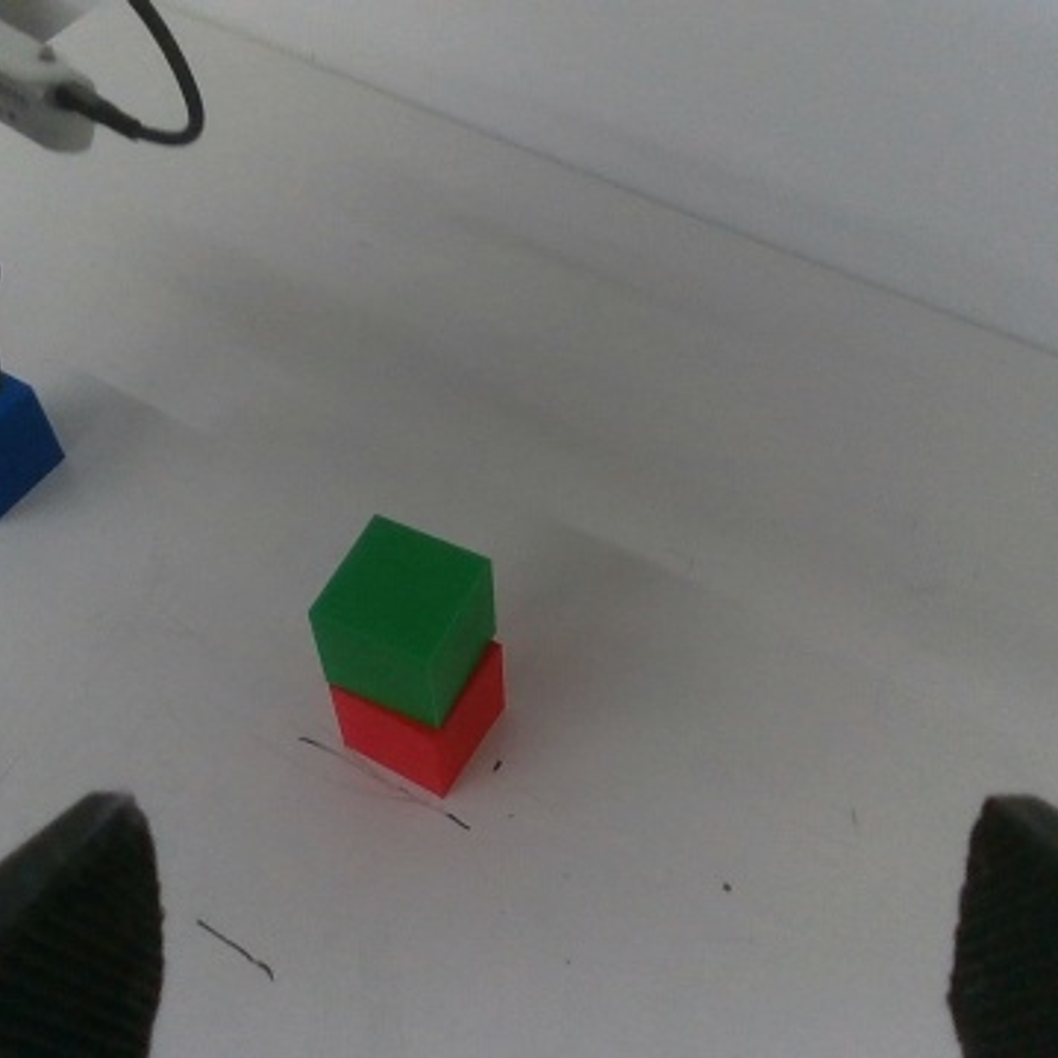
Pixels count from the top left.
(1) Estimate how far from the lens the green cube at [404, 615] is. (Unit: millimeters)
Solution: Maybe 470 millimeters.
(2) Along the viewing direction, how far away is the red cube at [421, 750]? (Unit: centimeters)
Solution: Estimated at 51.7 centimeters.
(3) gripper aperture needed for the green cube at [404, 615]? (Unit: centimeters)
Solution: roughly 6.4 centimeters
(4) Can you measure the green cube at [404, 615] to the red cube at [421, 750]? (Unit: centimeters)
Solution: Estimated: 7.3 centimeters.
